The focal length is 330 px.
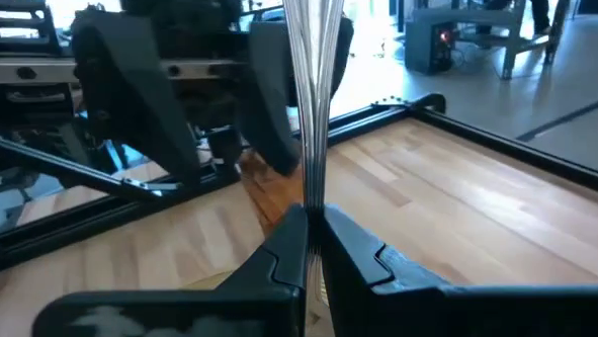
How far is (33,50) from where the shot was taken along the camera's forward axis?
13.7 centimetres

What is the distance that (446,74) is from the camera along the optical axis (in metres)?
3.268

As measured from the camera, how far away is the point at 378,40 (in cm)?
431.9

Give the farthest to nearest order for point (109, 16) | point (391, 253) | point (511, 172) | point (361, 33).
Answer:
point (361, 33), point (511, 172), point (109, 16), point (391, 253)

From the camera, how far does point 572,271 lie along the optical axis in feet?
1.052

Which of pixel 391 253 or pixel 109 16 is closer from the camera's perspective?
pixel 391 253

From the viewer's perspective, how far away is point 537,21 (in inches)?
117.28

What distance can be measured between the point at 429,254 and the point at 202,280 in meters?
0.251

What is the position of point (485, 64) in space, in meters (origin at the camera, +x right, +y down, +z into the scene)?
(1.864, -1.045, 3.334)

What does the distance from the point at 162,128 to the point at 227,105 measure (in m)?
0.083

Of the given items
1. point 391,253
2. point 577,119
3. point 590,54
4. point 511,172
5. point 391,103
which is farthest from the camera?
point 590,54

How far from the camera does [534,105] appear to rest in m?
2.430

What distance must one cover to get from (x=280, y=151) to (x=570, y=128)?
2.574 meters

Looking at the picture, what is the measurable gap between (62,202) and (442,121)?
67.2 cm

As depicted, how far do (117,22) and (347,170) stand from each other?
0.433 meters

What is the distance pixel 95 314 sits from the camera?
0.113 feet

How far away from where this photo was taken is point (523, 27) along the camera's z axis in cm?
293.6

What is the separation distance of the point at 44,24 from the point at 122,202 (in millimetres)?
417

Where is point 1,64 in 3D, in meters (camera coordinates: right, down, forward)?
(-0.122, -0.043, 0.129)

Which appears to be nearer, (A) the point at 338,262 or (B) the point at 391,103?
(A) the point at 338,262

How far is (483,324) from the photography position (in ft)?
0.121

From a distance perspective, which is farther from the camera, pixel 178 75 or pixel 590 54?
pixel 590 54

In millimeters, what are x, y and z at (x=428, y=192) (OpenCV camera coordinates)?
(175, 33, 452)
